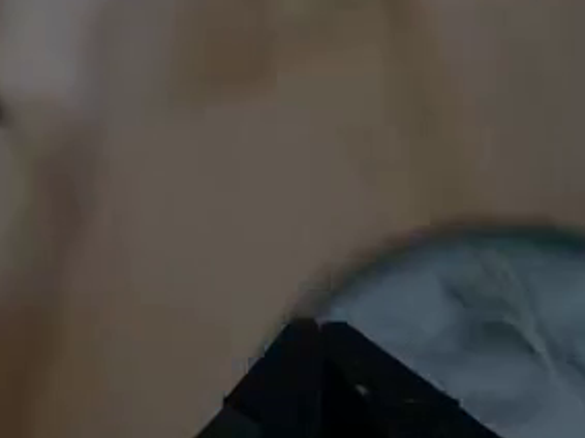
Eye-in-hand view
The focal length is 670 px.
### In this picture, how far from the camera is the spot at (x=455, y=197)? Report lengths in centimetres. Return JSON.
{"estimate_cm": 18.4}

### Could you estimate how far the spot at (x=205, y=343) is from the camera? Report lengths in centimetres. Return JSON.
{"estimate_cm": 17.5}

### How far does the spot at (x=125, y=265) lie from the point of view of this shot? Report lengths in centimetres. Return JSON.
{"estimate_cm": 20.4}

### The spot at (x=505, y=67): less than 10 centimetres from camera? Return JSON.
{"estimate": false}

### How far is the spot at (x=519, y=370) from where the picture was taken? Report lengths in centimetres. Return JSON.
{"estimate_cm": 13.9}

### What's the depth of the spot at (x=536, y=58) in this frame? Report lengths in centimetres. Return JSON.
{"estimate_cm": 21.3}

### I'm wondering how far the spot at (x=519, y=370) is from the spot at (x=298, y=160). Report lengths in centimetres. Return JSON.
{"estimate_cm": 10.0}

